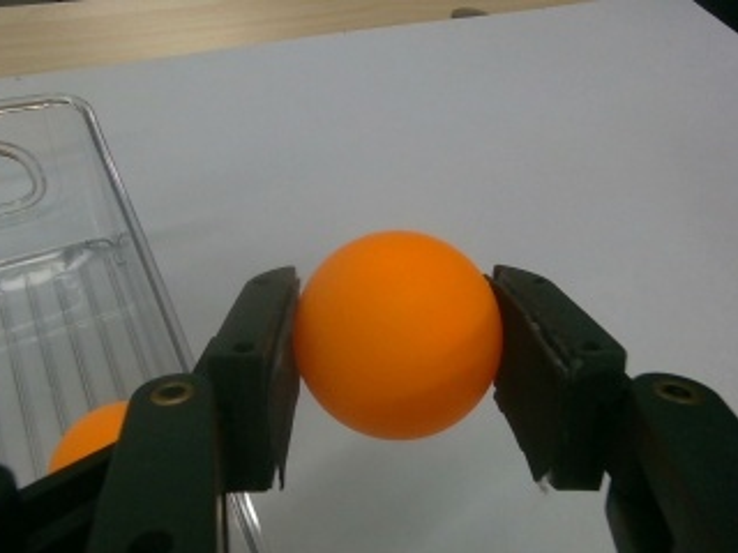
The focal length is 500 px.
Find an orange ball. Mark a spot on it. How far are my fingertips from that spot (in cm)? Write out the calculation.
Where the fingertips would meet: at (388, 310), depth ≈ 11.4 cm
Orange ball: at (397, 323), depth ≈ 7.0 cm
Forward = object depth - fingertip depth = 7.0 - 11.4 = -4.4 cm
Right of the fingertips ≈ -0.2 cm
Down from the fingertips ≈ -0.1 cm
Straight-line distance = √(forward² + right² + down²) = √((-4.4)² + (-0.2)² + (-0.1)²) = 4.4 cm
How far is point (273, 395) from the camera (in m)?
0.074
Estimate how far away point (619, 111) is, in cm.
36.0
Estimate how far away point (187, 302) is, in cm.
20.9
